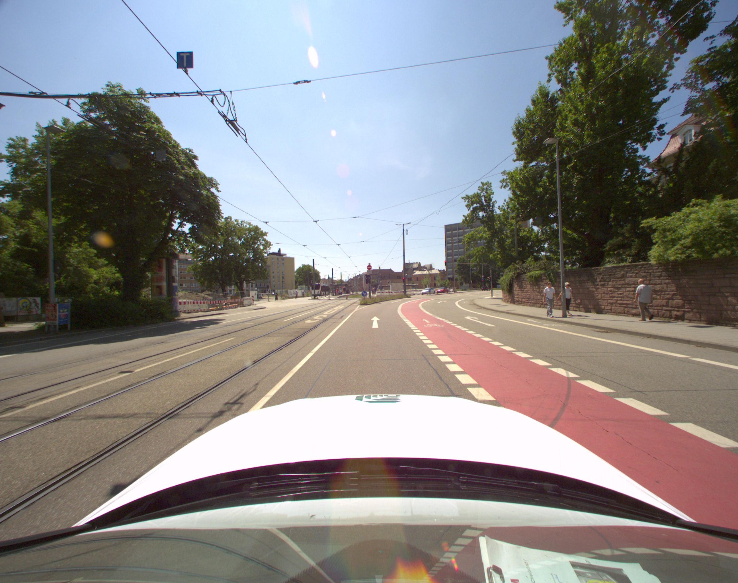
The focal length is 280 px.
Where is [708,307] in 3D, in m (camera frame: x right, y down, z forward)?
(11.46, 0.61, 9.47)

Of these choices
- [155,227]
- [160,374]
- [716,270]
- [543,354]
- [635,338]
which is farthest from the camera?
[155,227]

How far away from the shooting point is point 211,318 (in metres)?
19.2

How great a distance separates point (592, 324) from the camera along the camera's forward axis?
425 inches

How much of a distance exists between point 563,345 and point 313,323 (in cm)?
1023

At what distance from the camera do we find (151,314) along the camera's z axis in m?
16.4

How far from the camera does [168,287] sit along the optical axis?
18541 millimetres

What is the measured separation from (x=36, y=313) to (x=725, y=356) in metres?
31.9

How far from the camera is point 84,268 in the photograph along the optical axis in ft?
70.8

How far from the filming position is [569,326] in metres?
11.3

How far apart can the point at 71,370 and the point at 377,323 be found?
9.79m

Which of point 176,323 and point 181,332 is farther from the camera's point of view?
point 176,323

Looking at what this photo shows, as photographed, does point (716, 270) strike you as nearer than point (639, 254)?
Yes

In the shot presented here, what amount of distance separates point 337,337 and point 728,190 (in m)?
16.9

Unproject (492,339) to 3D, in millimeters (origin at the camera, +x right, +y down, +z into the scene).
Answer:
(3760, 1559, 8806)

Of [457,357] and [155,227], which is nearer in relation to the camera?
[457,357]

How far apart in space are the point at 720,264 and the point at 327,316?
54.6 feet

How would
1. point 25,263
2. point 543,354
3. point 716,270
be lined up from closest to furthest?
point 543,354
point 716,270
point 25,263

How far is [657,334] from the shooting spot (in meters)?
8.31

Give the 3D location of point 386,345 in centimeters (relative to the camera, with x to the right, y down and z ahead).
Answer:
(35, 157, 786)

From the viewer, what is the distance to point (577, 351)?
6691mm

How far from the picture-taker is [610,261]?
13954 millimetres

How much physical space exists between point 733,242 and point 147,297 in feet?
88.7
